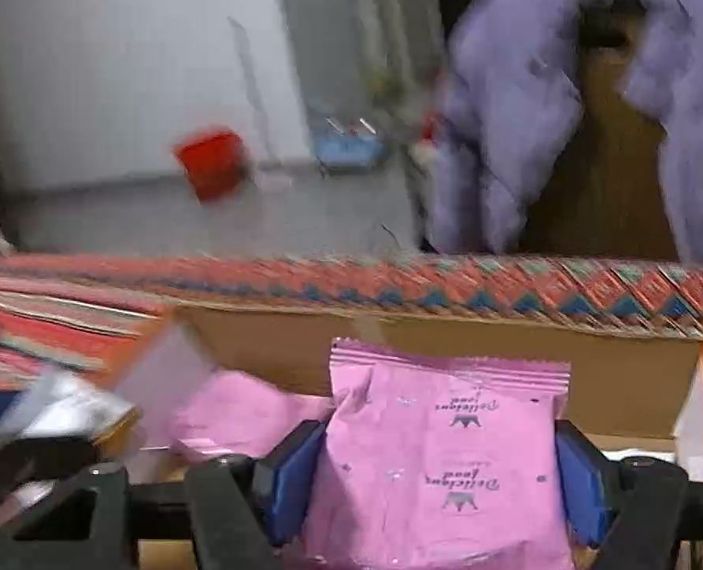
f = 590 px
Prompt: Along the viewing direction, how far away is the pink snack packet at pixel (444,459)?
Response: 4.8 in

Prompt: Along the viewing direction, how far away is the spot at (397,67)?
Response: 150.9 in

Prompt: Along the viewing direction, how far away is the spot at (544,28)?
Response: 34.3 in

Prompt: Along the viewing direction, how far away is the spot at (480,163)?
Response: 44.5 in

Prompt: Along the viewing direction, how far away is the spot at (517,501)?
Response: 4.4 in

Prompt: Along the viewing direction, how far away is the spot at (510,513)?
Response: 4.3 in

